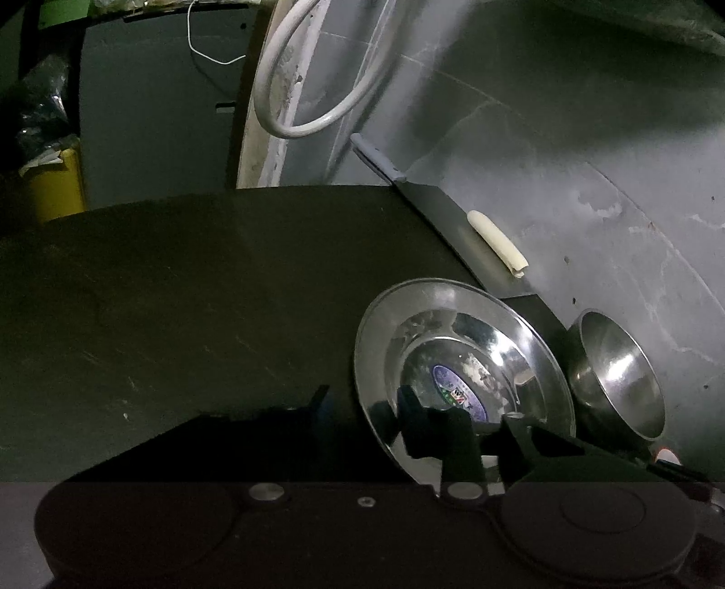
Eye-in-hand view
Input: what's the gap in depth from the spot at (315, 392) to the spot at (335, 139)
(in cm) Return JSON.
Output: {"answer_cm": 36}
Input: What's the camera depth reading for the spot at (95, 431) (cm)? Return JSON.
Output: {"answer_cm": 11}
Input: What is the distance between the spot at (424, 262) and the spot at (209, 558), measured point to point (cm)? Return JSON.
Output: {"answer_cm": 27}
Input: Which sits closer to the camera, the spot at (640, 369) or the spot at (450, 123), in this frame? Return JSON.
Output: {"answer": "spot at (640, 369)"}
Input: Can you tell how far the spot at (209, 558) is from the camera (cm)? Return JSON.
Output: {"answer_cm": 4}
Input: What's the camera's distance to the spot at (424, 262) (cm)? Return JSON.
Output: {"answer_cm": 29}
Input: Find the real distance, not the image one, between the spot at (450, 123) and the spot at (315, 392). (in cm) Return JSON.
Output: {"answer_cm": 36}
Input: how far is it the spot at (335, 139) to the spot at (95, 431)
(in cm) Return JSON.
Output: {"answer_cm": 55}
